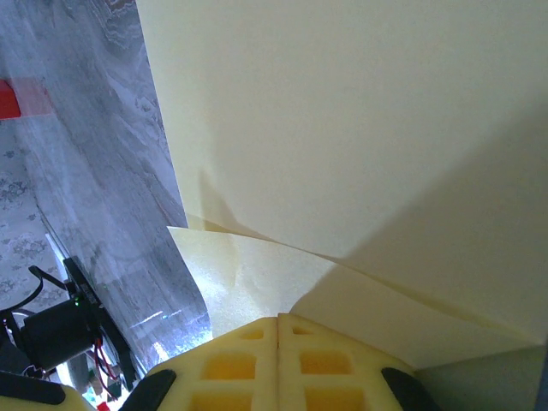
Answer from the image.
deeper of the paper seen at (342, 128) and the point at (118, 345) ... the point at (118, 345)
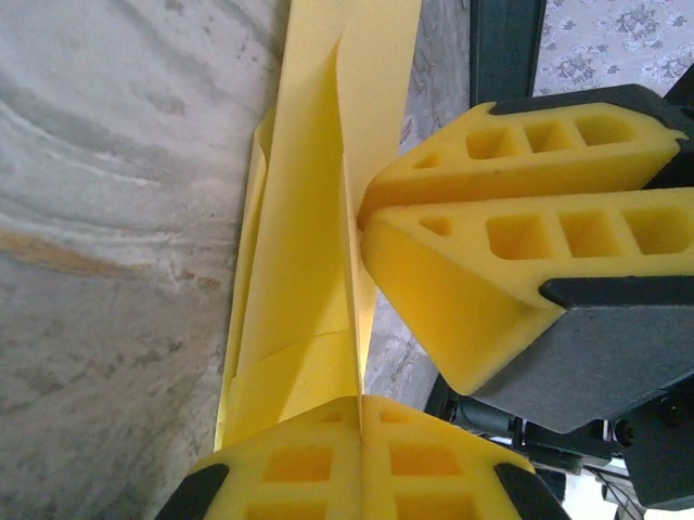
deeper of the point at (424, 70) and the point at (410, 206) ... the point at (424, 70)
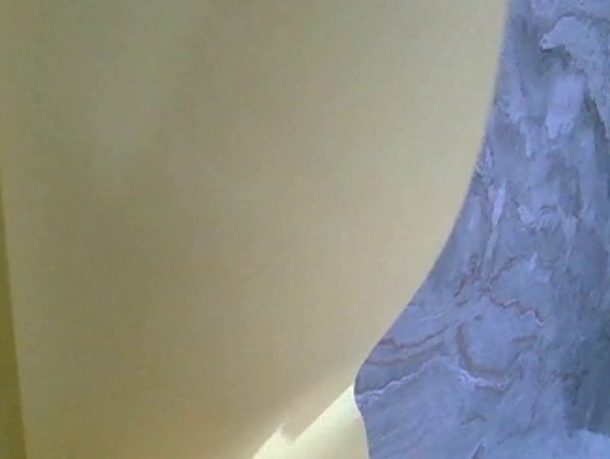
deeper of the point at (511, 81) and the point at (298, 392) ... the point at (511, 81)
